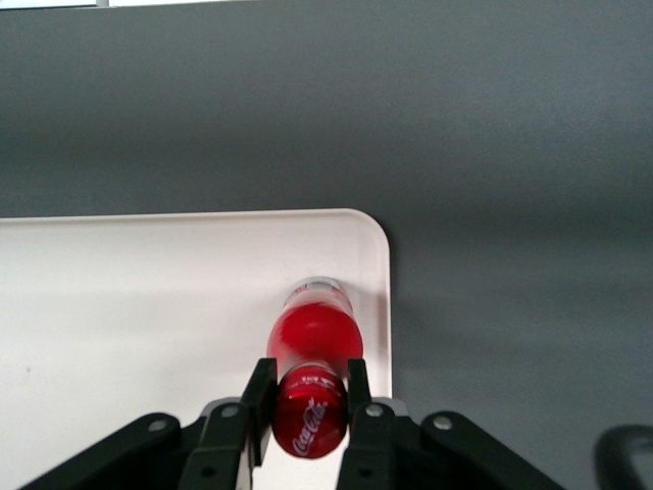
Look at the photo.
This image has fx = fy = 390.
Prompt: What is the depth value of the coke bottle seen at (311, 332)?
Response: Approx. 18.1 cm

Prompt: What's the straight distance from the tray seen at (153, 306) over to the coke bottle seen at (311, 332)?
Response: Approx. 20.2 cm

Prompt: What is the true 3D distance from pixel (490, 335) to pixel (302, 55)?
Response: Approx. 27.3 cm

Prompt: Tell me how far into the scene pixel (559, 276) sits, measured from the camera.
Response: Approx. 31.1 cm

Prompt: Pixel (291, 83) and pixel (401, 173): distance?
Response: Approx. 11.6 cm

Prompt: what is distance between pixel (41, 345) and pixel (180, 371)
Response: Approx. 12.3 cm

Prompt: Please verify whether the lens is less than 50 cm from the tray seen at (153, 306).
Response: Yes

